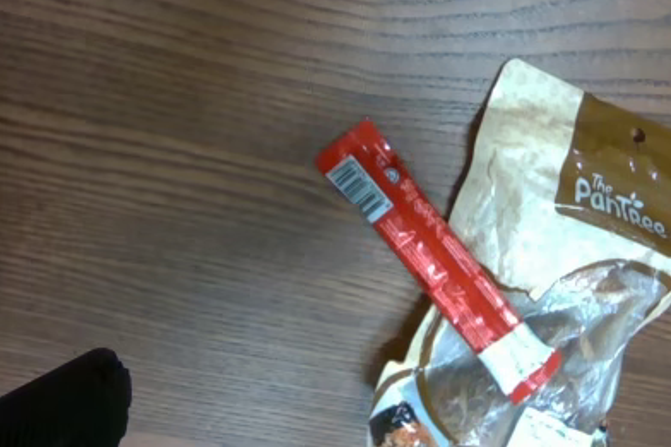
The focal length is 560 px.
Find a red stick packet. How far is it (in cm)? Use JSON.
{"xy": [358, 163], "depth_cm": 26.4}
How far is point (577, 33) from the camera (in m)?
0.268
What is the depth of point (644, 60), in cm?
27.5
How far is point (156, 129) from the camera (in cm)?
25.6
